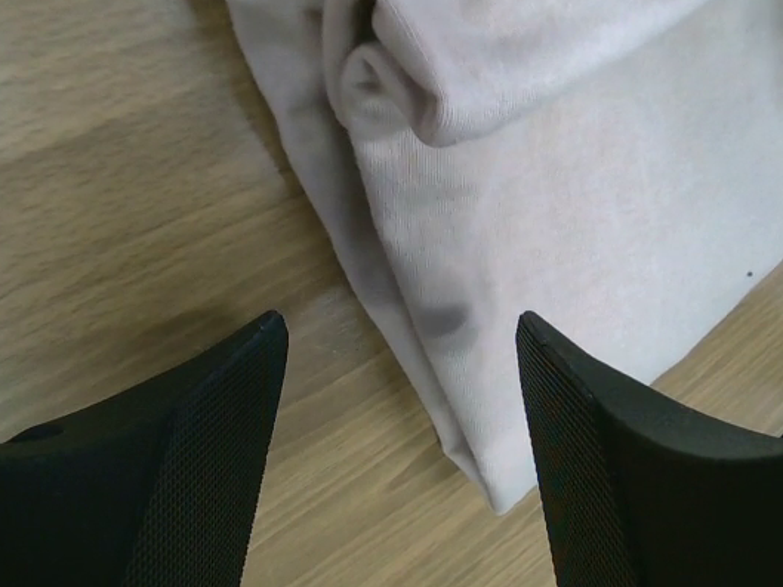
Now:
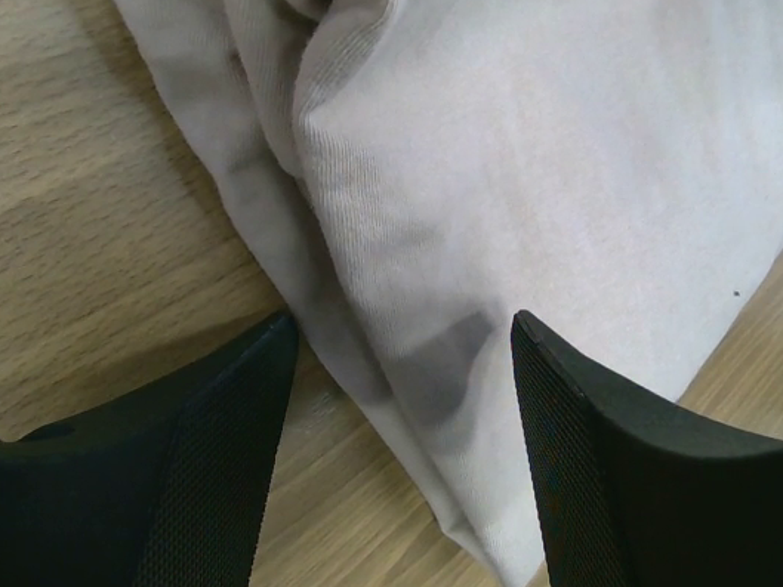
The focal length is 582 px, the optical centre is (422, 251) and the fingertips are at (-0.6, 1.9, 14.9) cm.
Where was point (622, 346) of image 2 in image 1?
[632, 310]
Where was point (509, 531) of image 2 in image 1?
[503, 458]
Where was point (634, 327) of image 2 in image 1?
[645, 294]
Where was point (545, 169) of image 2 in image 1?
[585, 138]
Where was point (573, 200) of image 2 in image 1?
[607, 170]
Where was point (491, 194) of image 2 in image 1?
[529, 160]
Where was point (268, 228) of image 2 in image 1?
[319, 170]
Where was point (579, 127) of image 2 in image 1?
[623, 101]
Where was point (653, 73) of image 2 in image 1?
[706, 51]
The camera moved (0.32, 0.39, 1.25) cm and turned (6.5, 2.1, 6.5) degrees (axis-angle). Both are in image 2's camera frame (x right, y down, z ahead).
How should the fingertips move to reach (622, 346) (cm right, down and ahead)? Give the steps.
In image 1: (632, 310)
Lens distortion: small
With the camera's turn undone = (632, 310) rotated by (-6.5, -2.1, -6.5) degrees = (620, 353)
Shift in y = 353 - 346 = 7 px, too small to triangulate
Depth ≈ 18.8 cm
Right of the camera = (x - centre x) * depth / focal length = (622 - 422) * 18.8 / 582 = 6.5 cm
Down from the camera = (y - centre y) * depth / focal length = (346 - 251) * 18.8 / 582 = 3.1 cm
From the fingertips = (right, down, depth) - fingertips = (6.5, 3.1, 18.8) - (-0.6, 1.9, 14.9) = (7.1, 1.2, 3.9) cm
Between the fingers? no
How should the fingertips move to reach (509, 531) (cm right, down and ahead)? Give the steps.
In image 1: (503, 458)
Lens distortion: small
With the camera's turn undone = (503, 458) rotated by (-6.5, -2.1, -6.5) degrees = (512, 524)
Shift in y = 524 - 531 = -7 px, too small to triangulate
Depth ≈ 16.7 cm
Right of the camera = (x - centre x) * depth / focal length = (509 - 422) * 16.7 / 582 = 2.5 cm
Down from the camera = (y - centre y) * depth / focal length = (531 - 251) * 16.7 / 582 = 8.0 cm
From the fingertips = (right, down, depth) - fingertips = (2.5, 8.0, 16.7) - (-0.6, 1.9, 14.9) = (3.1, 6.1, 1.8) cm
Between the fingers? no
